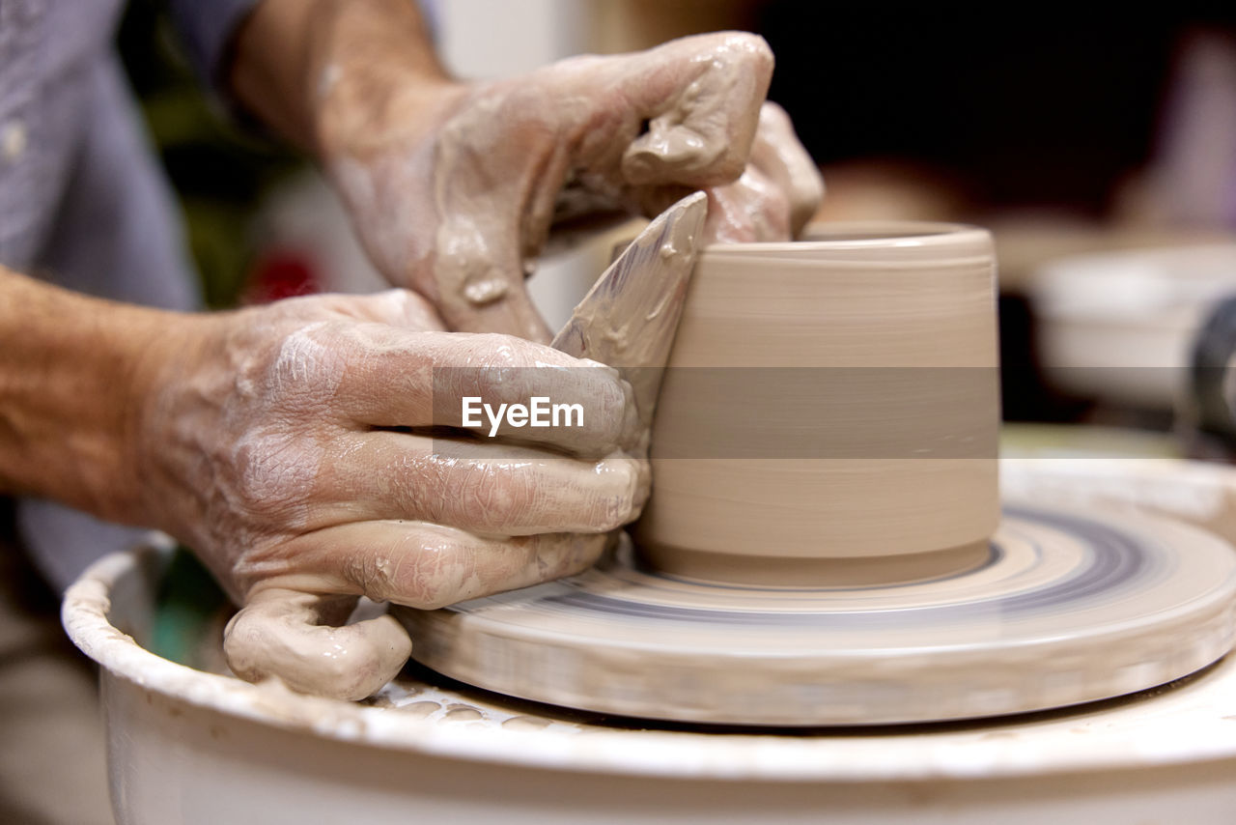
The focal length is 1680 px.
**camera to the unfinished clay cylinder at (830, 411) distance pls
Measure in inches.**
18.6 inches

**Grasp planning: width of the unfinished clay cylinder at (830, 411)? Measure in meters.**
0.110 meters

